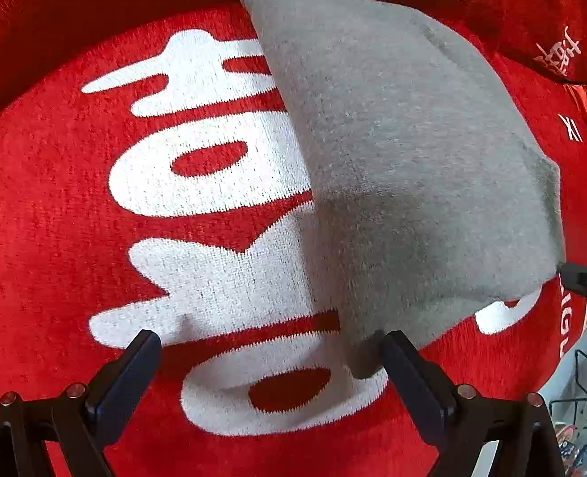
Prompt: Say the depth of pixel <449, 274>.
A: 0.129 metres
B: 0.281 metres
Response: A

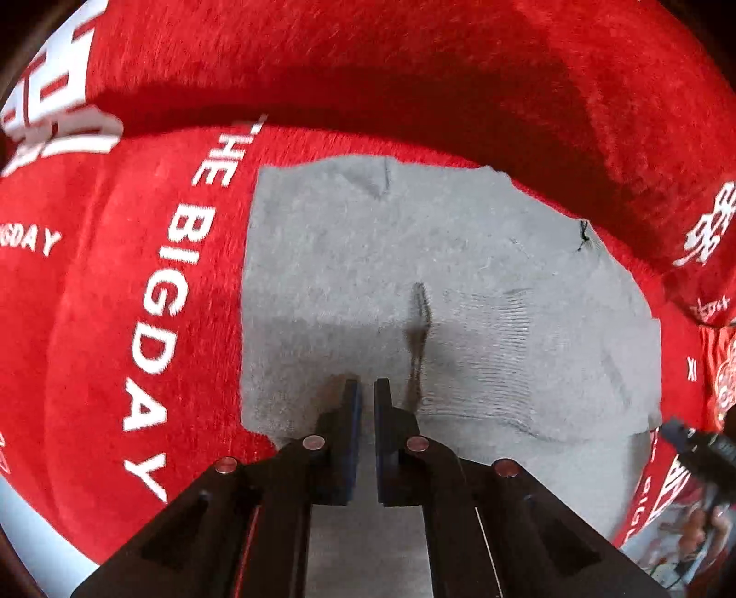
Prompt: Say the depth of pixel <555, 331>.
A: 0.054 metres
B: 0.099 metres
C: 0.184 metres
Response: C

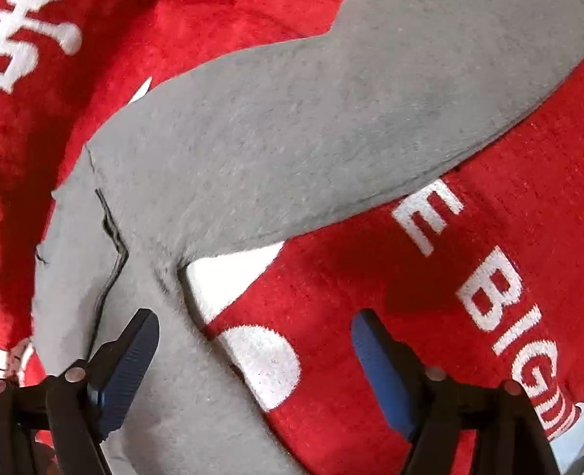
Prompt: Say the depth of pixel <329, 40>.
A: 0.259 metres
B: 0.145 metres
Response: B

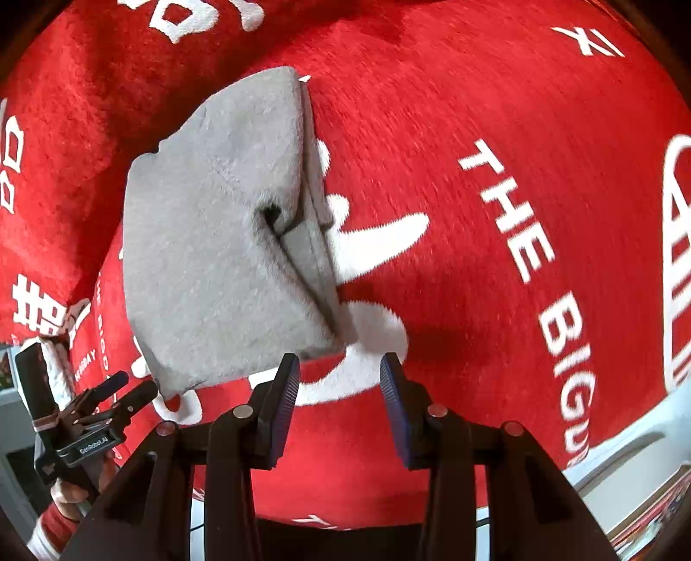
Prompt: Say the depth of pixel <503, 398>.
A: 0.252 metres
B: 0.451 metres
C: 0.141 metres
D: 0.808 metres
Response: C

